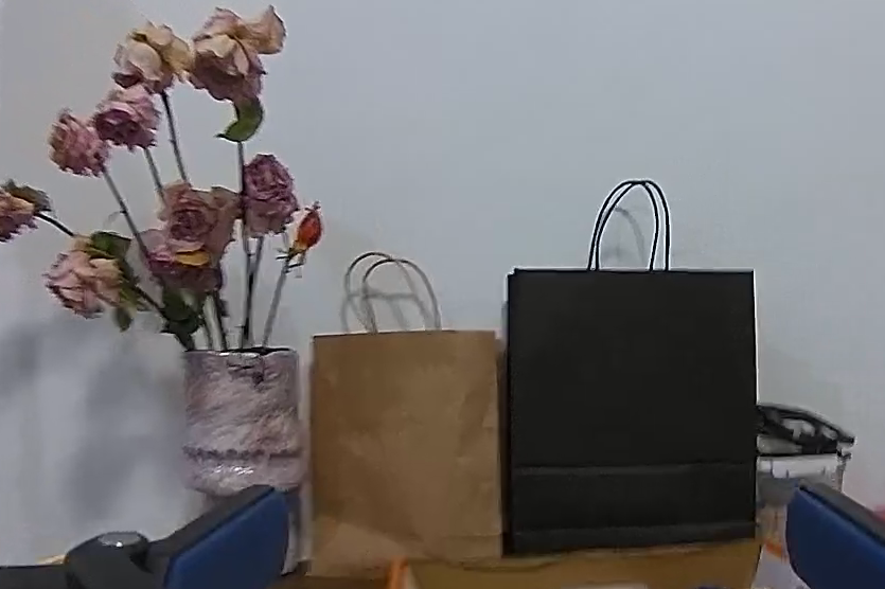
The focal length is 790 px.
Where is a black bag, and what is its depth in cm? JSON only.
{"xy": [629, 438], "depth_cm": 77.6}
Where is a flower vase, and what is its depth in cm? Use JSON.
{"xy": [240, 394], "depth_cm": 73.9}
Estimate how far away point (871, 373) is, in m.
0.911
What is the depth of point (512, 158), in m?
0.895
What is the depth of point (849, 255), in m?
0.916
